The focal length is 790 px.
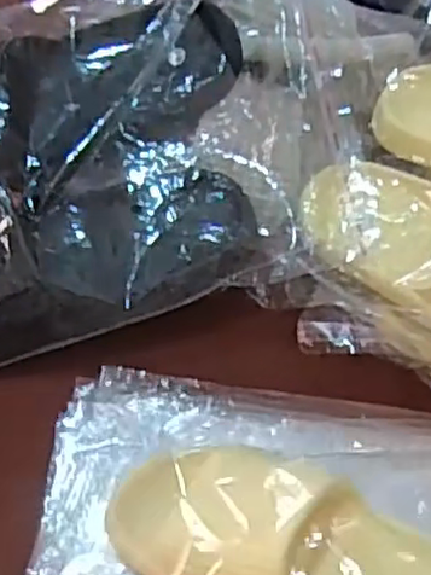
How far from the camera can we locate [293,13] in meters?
0.597

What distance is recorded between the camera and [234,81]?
23.66 inches

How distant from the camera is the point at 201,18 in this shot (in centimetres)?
59.3

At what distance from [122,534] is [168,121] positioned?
29.4cm

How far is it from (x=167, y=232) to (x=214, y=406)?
0.128 meters

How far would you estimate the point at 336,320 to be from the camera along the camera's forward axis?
0.546 metres

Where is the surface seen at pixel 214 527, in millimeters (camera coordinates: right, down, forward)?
(0, 136, 437)

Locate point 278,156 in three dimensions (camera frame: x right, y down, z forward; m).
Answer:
(0.047, -0.097, 0.618)

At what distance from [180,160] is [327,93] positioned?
0.367 ft

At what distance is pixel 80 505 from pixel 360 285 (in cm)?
24.2

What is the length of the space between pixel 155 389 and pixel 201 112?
20.3cm

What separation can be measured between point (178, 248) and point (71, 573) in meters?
0.229

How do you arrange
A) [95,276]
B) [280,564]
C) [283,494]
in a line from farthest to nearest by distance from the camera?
1. [95,276]
2. [283,494]
3. [280,564]

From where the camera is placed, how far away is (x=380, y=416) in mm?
567

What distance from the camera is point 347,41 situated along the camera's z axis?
609mm

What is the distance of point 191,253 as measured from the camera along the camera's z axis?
0.547 meters

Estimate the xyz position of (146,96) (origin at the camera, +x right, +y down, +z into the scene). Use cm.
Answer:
(-5.0, -13.6, 58.8)

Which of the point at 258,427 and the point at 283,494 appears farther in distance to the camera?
the point at 258,427

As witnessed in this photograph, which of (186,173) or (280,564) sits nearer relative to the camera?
(280,564)

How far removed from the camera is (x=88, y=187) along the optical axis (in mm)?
560

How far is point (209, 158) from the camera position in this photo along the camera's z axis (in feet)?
1.942

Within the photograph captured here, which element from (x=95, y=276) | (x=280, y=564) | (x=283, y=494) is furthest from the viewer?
(x=95, y=276)

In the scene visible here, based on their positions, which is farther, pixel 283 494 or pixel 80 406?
pixel 80 406
